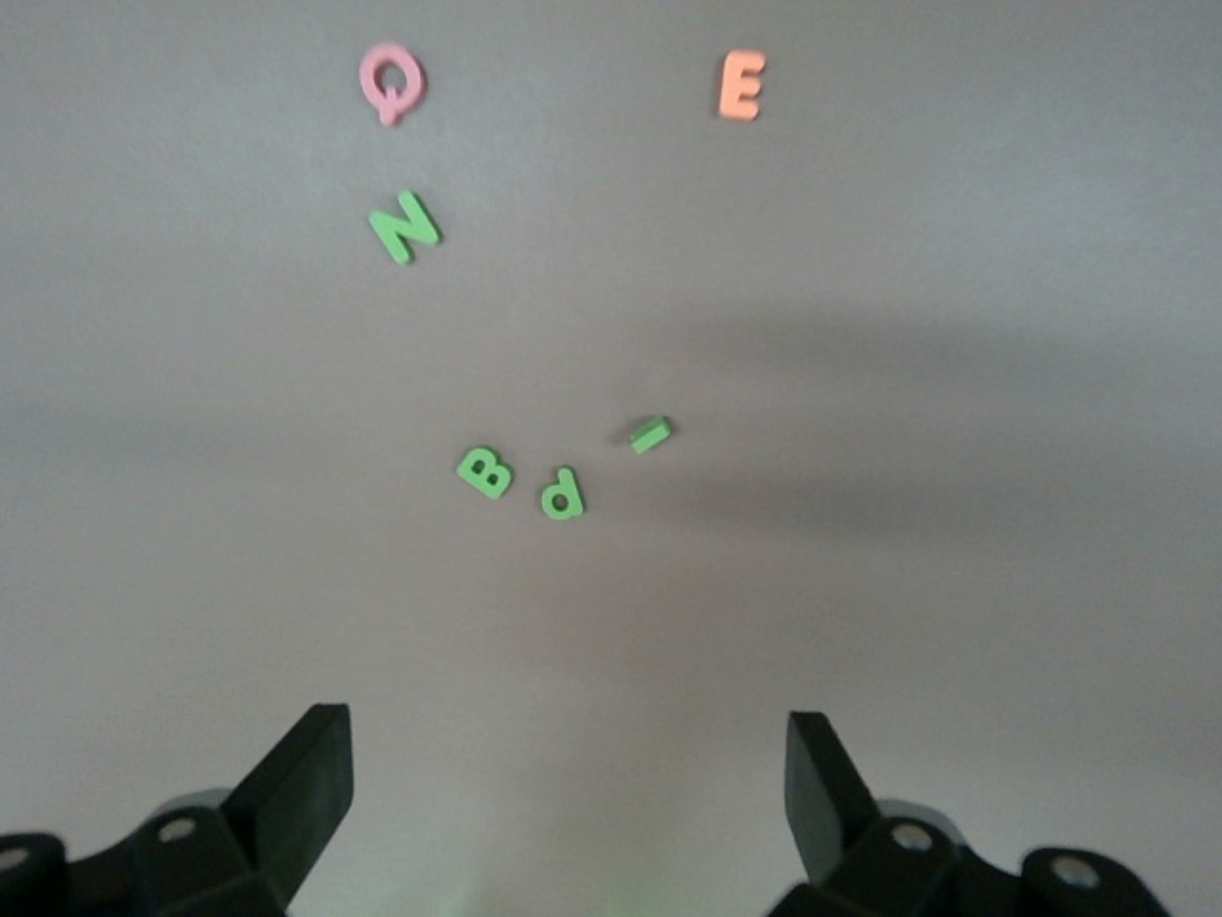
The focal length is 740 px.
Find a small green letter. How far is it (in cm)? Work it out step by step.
Location: (482, 469)
Edge pixels: (466, 456), (506, 486)
Size in the image = √((506 - 466)² + (486 - 456)²) = 50 px
Actual size ≈ 3.1 cm
Distance from the camera = focal length × actual size / size in the image = 740 × 3.1 / 50 = 45.9 cm
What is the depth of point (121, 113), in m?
0.408
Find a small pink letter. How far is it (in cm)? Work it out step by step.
Location: (392, 104)
Edge pixels: (372, 48), (410, 109)
Size in the image = √((410 - 372)² + (109 - 48)²) = 72 px
Actual size ≈ 3.6 cm
Distance from the camera = focal length × actual size / size in the image = 740 × 3.6 / 72 = 37.0 cm
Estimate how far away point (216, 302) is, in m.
0.439
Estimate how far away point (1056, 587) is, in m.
0.492
